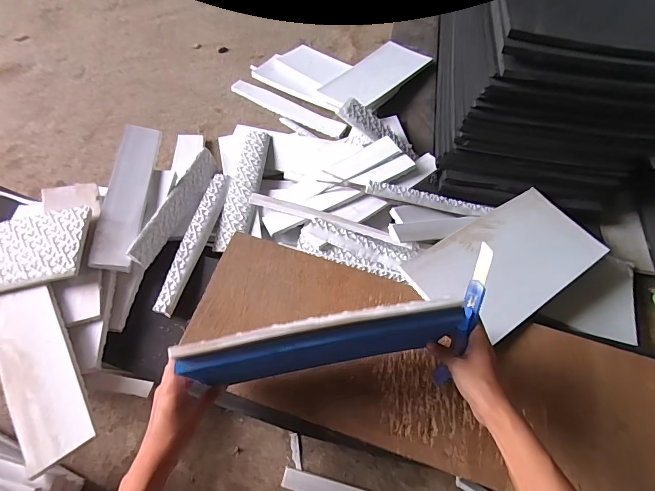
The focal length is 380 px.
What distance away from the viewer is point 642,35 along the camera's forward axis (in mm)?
489

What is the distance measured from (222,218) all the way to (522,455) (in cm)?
52.5

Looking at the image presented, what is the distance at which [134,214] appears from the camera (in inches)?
23.62

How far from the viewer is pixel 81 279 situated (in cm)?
53.5

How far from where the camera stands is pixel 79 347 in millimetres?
505

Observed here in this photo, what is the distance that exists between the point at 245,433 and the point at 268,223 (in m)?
0.329

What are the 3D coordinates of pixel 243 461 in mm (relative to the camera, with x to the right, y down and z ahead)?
(-119, 305, 536)

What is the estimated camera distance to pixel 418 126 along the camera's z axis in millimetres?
814

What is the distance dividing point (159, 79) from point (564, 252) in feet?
2.983

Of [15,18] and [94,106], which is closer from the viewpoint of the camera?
[94,106]

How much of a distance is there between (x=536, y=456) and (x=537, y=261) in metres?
0.329

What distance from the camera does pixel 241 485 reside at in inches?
20.58

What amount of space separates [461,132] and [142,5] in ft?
3.065

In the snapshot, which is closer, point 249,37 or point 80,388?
point 80,388

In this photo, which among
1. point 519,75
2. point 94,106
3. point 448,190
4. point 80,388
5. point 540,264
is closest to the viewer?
point 80,388

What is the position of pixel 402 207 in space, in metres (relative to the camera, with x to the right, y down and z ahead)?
(0.127, -0.065, 0.642)

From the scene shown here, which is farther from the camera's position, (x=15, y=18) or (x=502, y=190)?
(x=15, y=18)

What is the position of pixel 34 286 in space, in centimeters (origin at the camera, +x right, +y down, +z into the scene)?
(-40.3, 5.6, 52.4)

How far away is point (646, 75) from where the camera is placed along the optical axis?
0.510m

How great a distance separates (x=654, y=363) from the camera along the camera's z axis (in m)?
0.514

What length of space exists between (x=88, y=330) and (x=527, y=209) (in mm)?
696

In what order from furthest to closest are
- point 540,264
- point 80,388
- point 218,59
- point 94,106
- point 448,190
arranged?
point 218,59 → point 94,106 → point 448,190 → point 540,264 → point 80,388

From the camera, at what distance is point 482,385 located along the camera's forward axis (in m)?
0.395
